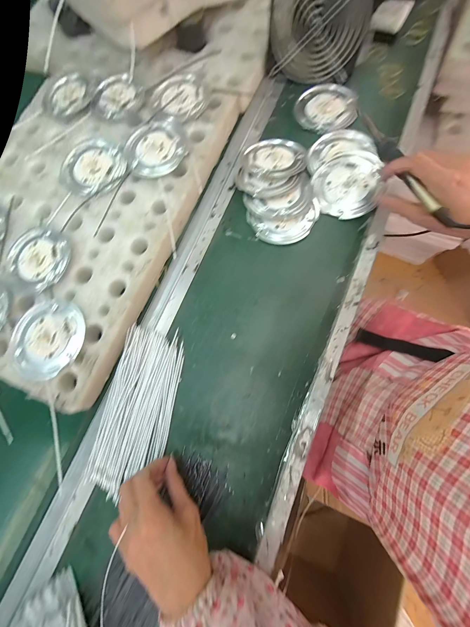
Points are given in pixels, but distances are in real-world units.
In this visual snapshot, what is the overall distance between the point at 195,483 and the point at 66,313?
283 mm

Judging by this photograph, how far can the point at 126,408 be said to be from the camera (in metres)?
0.309

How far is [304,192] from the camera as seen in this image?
1.183ft

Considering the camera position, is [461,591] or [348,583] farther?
[348,583]

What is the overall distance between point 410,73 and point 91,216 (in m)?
0.598

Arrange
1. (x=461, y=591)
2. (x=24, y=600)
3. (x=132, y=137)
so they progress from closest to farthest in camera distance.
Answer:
1. (x=461, y=591)
2. (x=24, y=600)
3. (x=132, y=137)

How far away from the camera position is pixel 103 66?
17.32 inches

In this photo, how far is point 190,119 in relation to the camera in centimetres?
37.9

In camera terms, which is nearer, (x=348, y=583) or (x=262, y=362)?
(x=262, y=362)

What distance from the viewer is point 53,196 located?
0.374 metres

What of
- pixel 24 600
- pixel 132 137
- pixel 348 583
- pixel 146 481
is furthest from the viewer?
pixel 348 583

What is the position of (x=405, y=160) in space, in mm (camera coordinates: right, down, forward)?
(205, -185, 276)

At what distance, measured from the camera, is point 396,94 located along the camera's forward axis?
0.399 meters

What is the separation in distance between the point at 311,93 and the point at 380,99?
0.121m

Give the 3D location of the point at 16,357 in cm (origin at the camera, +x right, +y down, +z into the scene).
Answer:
(-29.6, 6.0, 31.1)

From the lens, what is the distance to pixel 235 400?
30.6cm

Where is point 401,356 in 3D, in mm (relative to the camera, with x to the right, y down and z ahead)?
(261, 67, 358)

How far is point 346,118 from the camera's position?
0.384 meters

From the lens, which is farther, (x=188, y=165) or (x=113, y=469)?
(x=188, y=165)

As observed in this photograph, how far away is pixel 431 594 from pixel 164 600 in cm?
20.8

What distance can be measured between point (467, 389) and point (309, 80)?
21.21 inches

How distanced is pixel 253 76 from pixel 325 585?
1426 millimetres

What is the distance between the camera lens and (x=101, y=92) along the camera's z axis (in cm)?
41.0
